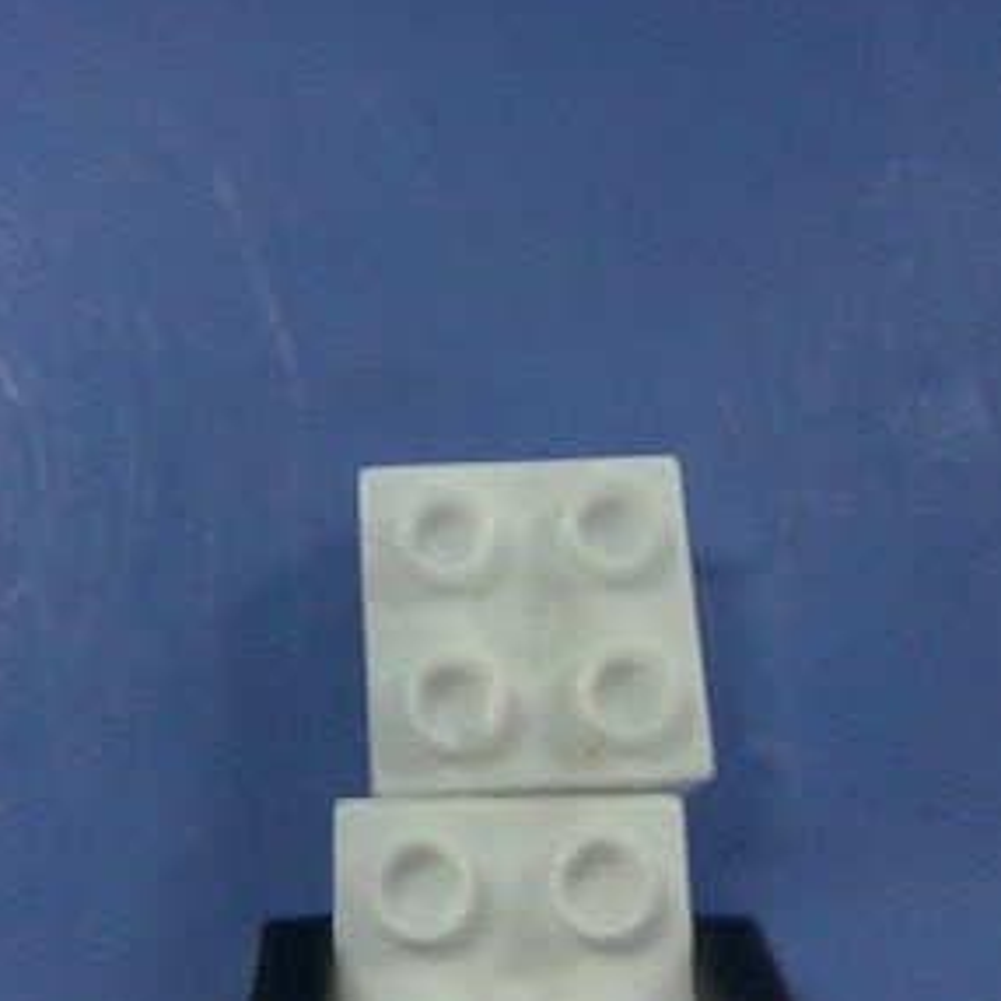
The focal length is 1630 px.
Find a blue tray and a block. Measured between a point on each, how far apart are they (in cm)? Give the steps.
Blue tray: pixel (26, 85), depth ~ 20.0 cm
Block: pixel (533, 628), depth ~ 15.5 cm
Gap in the image plane ~ 8.5 cm
Depth gap = 20.0 - 15.5 = 4.5 cm
Distance = sqrt(gap in the image plane**2 + depth gap**2) = sqrt(8.5**2 + 4.5**2) = 9.6 cm
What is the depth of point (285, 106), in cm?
19.9
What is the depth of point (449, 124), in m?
0.199
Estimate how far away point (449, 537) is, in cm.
15.9
